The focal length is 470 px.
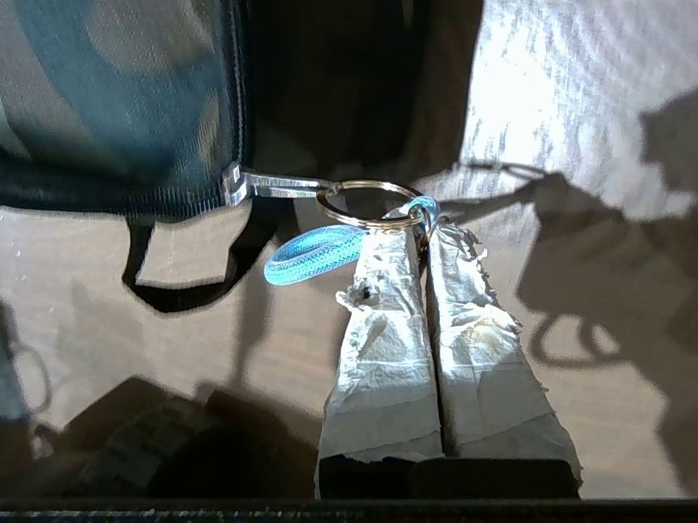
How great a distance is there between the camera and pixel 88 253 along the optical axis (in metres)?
0.46

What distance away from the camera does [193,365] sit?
1.450 ft

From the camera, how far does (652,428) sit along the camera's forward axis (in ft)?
0.90

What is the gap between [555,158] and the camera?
10.08 inches

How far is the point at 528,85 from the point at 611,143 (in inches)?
2.15

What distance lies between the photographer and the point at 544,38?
242 millimetres

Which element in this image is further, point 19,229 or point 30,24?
point 19,229

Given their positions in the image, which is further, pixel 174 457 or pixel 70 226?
pixel 70 226

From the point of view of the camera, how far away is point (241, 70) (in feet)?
0.48

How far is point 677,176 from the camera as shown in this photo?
0.23 meters

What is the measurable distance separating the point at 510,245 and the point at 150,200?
200 millimetres

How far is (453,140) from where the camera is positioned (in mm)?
279

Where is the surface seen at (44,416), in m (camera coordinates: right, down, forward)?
(-0.371, 0.190, 0.595)

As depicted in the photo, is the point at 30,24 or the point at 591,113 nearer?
the point at 30,24

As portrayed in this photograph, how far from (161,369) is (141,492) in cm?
15.1

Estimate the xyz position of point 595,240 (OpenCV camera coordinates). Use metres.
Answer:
(0.141, -0.012, 0.259)

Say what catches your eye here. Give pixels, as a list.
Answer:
- light blue zipper clip (314, 253)

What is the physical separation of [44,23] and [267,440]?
0.35 m
